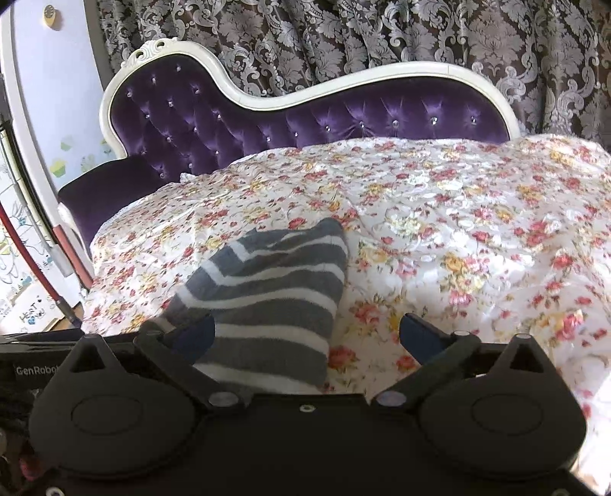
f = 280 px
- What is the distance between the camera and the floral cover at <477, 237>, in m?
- 0.29 metres
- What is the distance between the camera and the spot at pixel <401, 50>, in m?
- 0.57 metres
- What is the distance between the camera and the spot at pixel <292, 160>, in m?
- 0.68 metres
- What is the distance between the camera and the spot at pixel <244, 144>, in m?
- 0.84 metres
